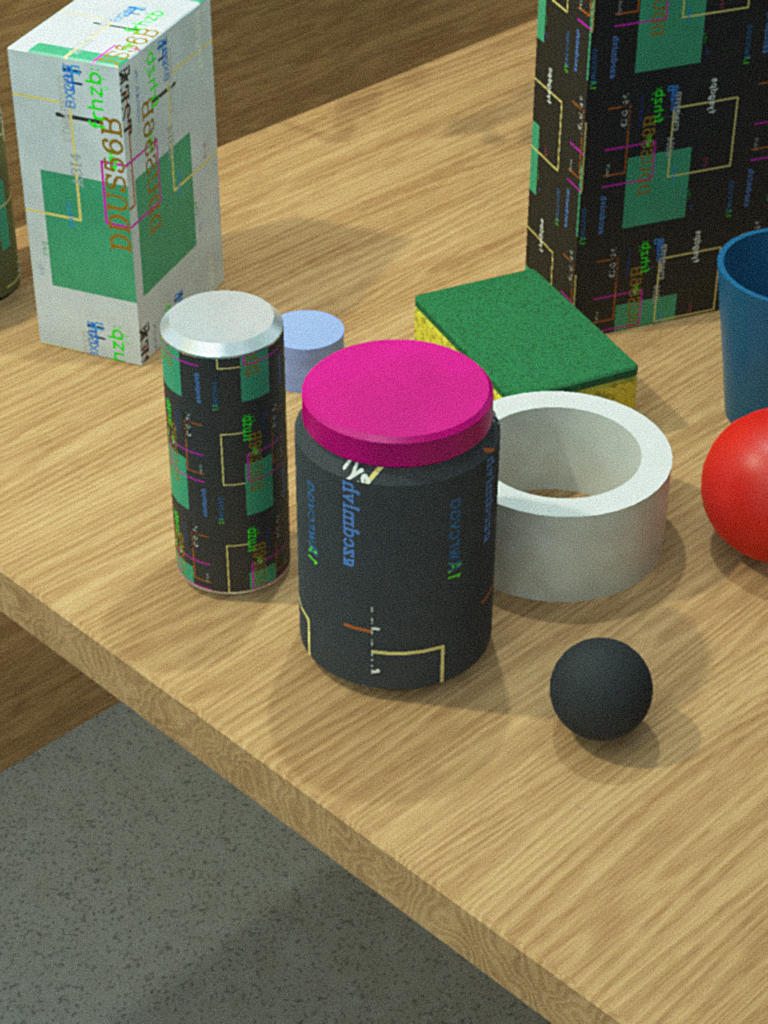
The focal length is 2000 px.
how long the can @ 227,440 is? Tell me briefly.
Physically, the can @ 227,440 is about 139mm in length.

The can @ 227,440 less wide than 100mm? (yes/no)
Yes

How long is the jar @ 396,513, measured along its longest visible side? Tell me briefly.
Measured along its longest side, the jar @ 396,513 is about 149mm.

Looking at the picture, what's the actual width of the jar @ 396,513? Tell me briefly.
Width-wise, the jar @ 396,513 comes in at 83mm.

